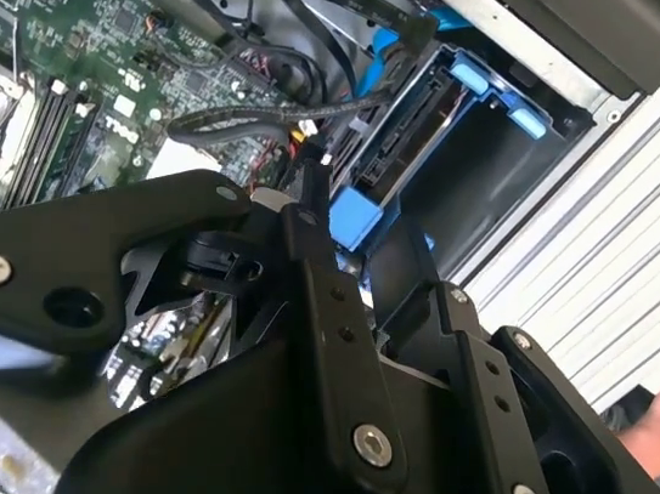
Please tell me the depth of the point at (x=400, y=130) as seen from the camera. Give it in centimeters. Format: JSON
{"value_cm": 21.2}

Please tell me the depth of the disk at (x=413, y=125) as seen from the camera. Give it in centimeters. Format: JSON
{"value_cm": 21.1}

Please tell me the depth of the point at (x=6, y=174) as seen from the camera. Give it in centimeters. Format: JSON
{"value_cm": 38.2}

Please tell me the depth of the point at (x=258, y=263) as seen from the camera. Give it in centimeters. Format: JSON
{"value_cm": 10.8}

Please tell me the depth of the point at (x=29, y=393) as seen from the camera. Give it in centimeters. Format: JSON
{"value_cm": 6.6}

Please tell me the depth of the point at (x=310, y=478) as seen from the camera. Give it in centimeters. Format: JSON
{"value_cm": 6.4}

